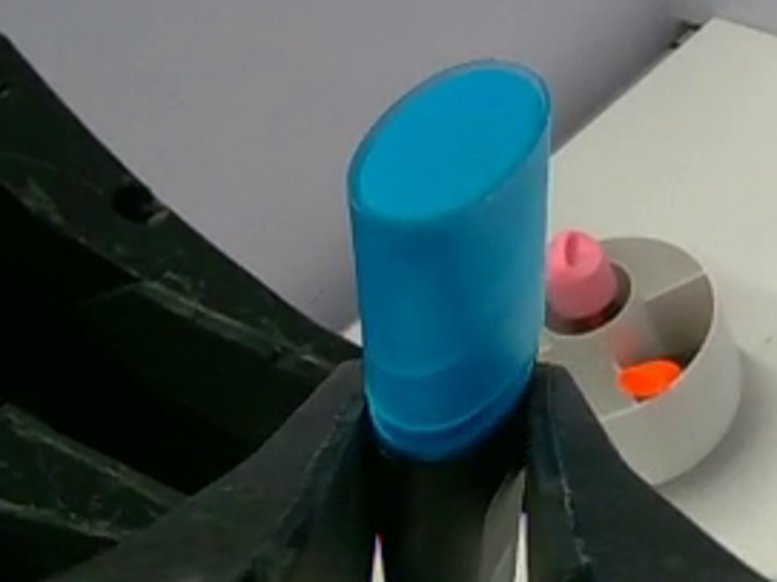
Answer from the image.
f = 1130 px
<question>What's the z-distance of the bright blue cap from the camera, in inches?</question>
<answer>4 inches</answer>
